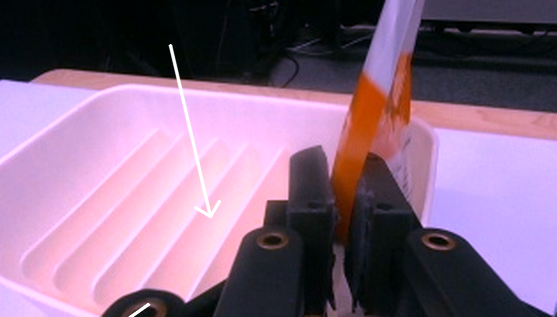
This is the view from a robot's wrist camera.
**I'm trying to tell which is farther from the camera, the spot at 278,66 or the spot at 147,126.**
spot at 278,66

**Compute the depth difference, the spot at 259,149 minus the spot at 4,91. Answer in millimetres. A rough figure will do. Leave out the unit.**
-268

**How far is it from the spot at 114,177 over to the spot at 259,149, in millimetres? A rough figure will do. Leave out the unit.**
97

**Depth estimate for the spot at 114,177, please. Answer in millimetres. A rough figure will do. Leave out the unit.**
256

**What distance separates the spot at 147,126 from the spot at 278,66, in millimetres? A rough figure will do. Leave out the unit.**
1657

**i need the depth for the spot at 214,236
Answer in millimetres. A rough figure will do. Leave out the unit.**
230

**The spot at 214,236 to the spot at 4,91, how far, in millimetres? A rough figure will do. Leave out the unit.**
472

